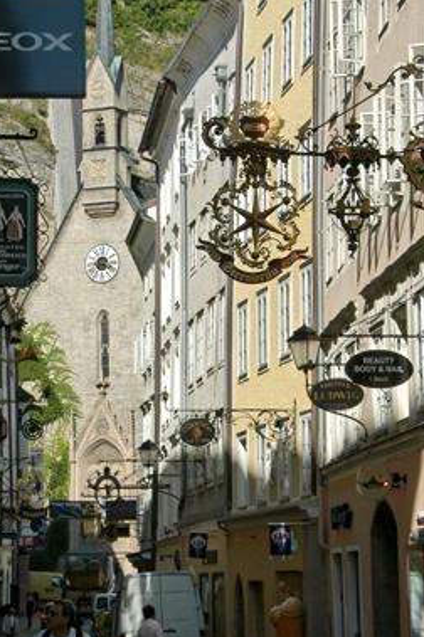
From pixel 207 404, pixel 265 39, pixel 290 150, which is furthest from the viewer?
pixel 207 404

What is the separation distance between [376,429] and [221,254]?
11.4 meters

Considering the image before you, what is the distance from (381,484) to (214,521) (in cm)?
1980

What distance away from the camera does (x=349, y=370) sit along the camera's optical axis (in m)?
21.6

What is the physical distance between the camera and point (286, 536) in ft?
113

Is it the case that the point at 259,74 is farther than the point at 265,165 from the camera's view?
Yes

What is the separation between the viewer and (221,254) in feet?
56.9

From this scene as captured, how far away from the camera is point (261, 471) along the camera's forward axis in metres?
40.2

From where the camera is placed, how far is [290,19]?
37929mm

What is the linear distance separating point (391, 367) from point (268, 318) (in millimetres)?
17850

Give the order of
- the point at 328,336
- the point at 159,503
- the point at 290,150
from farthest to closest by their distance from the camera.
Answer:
the point at 159,503, the point at 328,336, the point at 290,150

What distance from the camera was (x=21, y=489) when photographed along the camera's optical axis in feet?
228

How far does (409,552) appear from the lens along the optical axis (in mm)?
25289

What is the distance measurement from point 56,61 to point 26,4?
0.48 meters

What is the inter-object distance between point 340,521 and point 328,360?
138 inches

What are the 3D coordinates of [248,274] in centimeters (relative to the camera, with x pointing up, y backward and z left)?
(40, -1745, -33)

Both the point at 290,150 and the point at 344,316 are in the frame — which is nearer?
the point at 290,150

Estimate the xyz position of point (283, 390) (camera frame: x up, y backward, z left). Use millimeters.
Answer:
(-1434, -37832, -1416)

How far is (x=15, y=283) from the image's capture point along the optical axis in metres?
20.2

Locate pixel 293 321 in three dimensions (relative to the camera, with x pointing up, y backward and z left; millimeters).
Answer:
(-64, -36882, -1576)

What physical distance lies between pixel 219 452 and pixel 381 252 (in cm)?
1934

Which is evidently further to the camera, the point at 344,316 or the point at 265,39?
the point at 265,39

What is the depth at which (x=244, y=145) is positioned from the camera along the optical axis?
14819 mm
